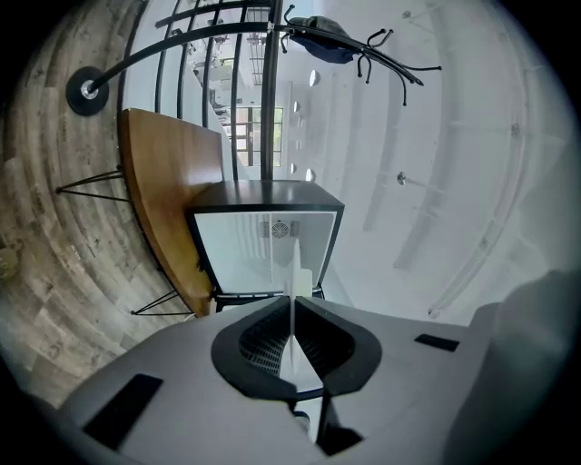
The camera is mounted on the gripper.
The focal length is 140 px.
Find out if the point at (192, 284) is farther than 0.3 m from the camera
yes
